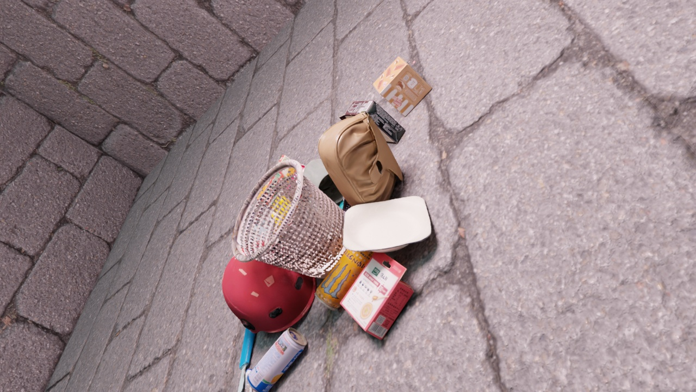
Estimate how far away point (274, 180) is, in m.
1.470
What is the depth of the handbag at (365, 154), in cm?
103.1
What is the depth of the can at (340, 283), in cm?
98.6
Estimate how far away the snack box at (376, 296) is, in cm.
89.2
